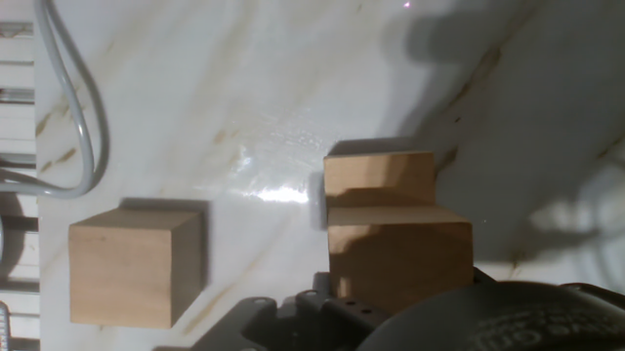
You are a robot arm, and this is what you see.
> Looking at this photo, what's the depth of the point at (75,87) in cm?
30.3
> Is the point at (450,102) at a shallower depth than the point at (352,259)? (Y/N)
N
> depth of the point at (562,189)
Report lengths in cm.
29.2
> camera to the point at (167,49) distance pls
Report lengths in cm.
29.7
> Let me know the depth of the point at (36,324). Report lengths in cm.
32.2
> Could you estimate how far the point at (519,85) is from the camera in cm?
28.7
